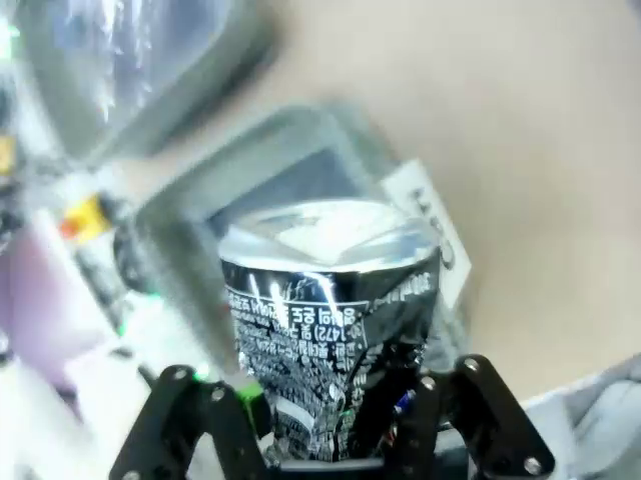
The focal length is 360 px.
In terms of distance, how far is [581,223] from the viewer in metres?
0.27

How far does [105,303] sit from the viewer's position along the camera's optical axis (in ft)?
2.21

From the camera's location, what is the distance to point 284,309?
89mm

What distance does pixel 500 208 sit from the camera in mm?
293

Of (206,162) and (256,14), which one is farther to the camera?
(206,162)

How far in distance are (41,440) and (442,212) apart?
1.707 ft

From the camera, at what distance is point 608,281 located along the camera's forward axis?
27.8 cm

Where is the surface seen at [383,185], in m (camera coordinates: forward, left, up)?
(0.244, -0.043, 0.042)

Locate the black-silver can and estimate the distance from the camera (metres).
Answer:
(330, 330), 0.088 metres

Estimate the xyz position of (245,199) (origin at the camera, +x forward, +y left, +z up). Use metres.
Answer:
(0.349, 0.073, 0.047)

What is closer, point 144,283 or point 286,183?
point 286,183

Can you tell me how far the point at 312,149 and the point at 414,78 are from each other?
0.11 metres

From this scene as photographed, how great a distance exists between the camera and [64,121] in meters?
0.28

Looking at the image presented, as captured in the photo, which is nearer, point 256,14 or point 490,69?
point 256,14

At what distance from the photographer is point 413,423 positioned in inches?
3.29

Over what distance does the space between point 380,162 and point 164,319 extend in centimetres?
47.4

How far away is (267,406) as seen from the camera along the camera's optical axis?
101mm
